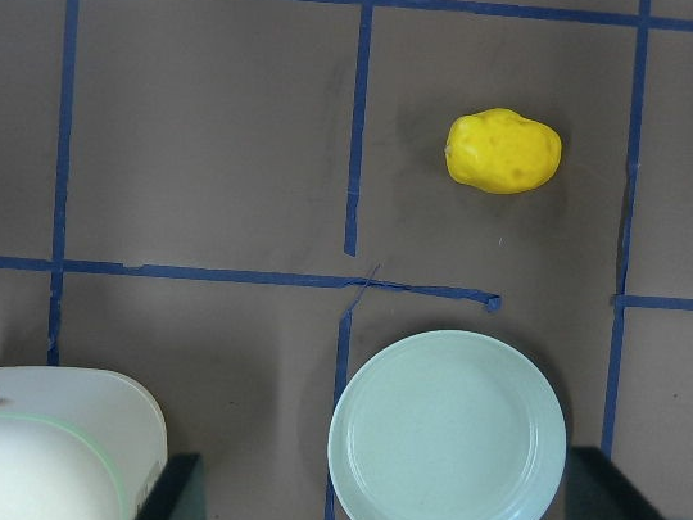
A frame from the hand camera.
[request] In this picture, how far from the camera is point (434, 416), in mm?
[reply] 512mm
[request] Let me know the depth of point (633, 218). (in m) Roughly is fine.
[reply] 0.51m
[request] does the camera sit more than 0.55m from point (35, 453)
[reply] no
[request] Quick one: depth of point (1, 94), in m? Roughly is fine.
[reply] 0.48m
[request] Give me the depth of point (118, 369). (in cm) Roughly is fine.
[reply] 51cm
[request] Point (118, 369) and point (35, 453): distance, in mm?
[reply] 173mm
